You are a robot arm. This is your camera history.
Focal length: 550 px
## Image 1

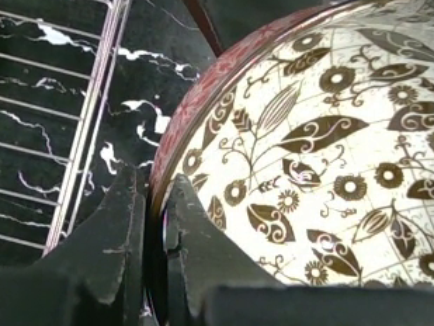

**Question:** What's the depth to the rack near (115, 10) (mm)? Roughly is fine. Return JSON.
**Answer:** {"value_mm": 408}

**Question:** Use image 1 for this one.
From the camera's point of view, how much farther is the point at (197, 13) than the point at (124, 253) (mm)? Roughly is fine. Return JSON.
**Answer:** {"value_mm": 90}

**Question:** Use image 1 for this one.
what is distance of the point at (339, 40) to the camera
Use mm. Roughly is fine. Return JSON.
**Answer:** {"value_mm": 158}

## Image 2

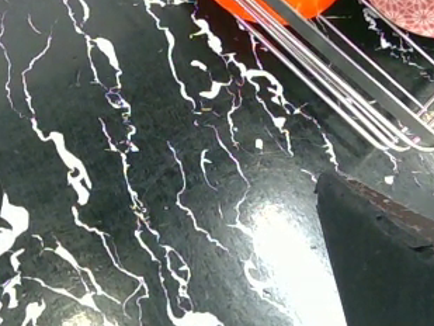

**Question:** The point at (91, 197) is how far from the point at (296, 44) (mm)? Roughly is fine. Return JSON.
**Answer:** {"value_mm": 168}

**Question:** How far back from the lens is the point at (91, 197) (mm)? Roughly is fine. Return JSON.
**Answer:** {"value_mm": 356}

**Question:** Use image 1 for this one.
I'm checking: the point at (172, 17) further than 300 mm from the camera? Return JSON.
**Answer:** {"value": true}

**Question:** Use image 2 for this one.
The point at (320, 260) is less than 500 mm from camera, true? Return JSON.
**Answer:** {"value": true}

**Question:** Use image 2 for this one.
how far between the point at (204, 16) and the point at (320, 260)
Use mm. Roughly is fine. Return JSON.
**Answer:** {"value_mm": 184}

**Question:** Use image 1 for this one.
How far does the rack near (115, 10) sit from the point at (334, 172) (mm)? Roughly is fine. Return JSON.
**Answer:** {"value_mm": 283}

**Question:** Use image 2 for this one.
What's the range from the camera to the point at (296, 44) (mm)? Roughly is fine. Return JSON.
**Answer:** {"value_mm": 361}

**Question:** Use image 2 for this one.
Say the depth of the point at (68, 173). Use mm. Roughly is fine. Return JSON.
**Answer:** {"value_mm": 357}

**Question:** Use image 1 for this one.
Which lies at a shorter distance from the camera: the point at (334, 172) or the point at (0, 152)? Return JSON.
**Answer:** {"value": "point at (334, 172)"}

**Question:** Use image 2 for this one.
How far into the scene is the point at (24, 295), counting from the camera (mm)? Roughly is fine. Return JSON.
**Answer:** {"value_mm": 342}

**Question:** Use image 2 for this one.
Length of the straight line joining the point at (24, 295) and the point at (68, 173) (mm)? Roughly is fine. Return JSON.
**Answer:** {"value_mm": 81}

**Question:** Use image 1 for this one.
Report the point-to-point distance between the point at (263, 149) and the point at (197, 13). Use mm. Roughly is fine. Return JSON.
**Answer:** {"value_mm": 50}

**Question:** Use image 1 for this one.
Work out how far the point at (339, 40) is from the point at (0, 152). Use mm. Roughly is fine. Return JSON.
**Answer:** {"value_mm": 297}

